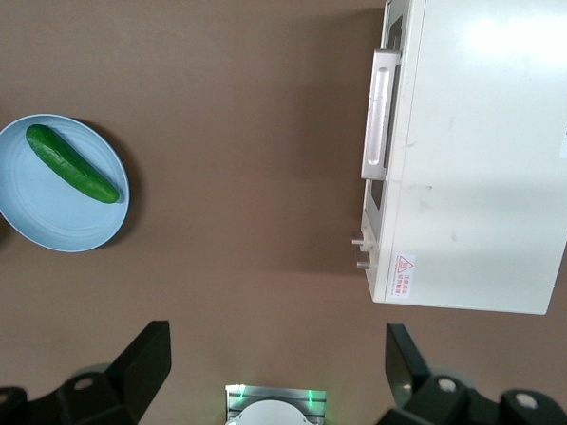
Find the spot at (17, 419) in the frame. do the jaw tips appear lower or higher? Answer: Higher.
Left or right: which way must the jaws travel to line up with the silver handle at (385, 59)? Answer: Right.
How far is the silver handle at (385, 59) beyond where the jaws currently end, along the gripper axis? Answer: 23.2 cm.
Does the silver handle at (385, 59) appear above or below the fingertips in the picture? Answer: Above.
